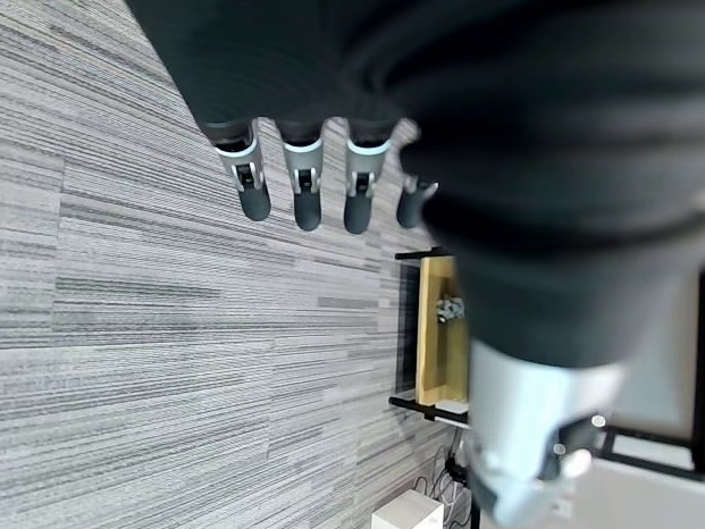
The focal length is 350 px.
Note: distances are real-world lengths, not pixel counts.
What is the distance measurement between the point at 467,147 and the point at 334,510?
1.218 m

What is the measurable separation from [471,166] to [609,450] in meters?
1.154

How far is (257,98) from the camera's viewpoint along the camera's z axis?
8.4 centimetres

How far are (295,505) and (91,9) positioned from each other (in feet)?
3.742

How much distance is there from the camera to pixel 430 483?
1.462 metres

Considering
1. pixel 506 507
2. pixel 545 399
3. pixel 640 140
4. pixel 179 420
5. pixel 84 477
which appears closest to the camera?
pixel 640 140

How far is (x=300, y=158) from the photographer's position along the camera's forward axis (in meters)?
0.138

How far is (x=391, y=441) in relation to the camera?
1.258m

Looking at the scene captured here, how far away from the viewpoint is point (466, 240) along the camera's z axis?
0.069 meters

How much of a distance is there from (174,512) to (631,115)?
90.4 cm

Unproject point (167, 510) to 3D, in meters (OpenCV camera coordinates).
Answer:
(-0.360, 0.479, 0.674)

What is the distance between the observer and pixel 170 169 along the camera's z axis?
0.703 metres

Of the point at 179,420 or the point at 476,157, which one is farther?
the point at 179,420

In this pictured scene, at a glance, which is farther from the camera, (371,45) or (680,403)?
(680,403)

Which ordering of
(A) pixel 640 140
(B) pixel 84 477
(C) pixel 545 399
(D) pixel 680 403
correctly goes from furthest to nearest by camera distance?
(D) pixel 680 403
(B) pixel 84 477
(C) pixel 545 399
(A) pixel 640 140

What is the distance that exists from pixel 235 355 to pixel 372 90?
81.2cm

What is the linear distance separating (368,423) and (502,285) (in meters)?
1.218

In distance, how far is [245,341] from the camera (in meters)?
0.823

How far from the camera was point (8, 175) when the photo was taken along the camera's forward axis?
0.526 meters

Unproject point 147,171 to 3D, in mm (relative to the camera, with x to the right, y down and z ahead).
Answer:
(-375, -168, 670)

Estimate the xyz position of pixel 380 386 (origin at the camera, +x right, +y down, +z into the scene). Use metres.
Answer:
(0.101, 0.430, 1.221)

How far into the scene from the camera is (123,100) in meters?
0.642
